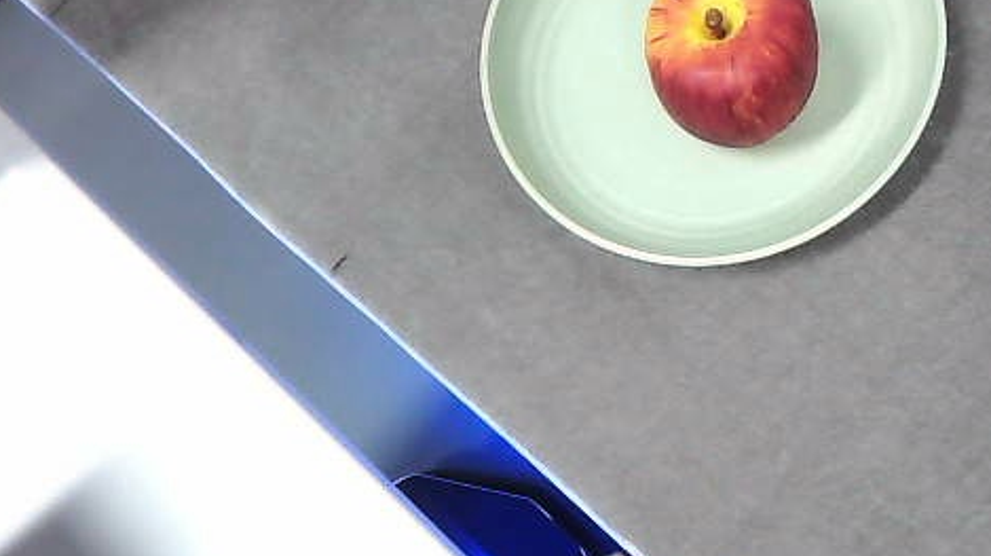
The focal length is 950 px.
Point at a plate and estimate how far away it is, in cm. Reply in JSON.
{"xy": [577, 94], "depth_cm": 44.0}
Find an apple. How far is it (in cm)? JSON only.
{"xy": [734, 45], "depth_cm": 36.3}
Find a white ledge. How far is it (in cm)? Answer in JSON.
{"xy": [176, 516], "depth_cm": 42.0}
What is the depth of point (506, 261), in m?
0.430
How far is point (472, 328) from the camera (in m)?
0.425
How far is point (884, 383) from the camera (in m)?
0.394
